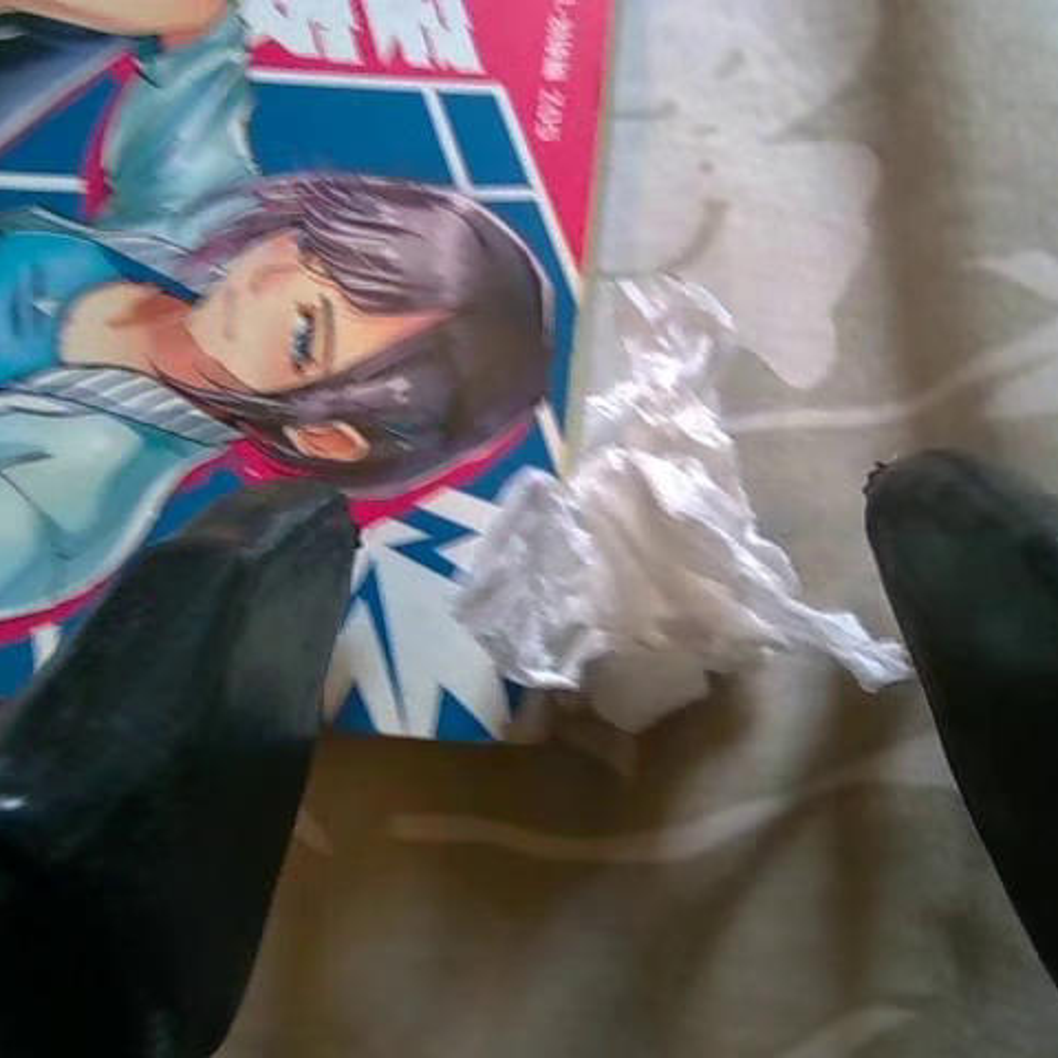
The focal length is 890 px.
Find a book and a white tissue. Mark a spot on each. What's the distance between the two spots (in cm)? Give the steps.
Book: pixel (254, 241), depth: about 12.5 cm
White tissue: pixel (638, 563), depth: about 10.6 cm
Difference across the image: about 6.9 cm
Depth difference = 12.5 - 10.6 = 1.9 cm
Straight-line distance = sqrt(difference across the image^2 + depth difference^2) = sqrt(6.9^2 + 1.9^2) = 7.2 cm
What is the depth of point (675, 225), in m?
0.126
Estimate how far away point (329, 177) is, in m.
0.126
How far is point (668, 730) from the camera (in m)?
0.117
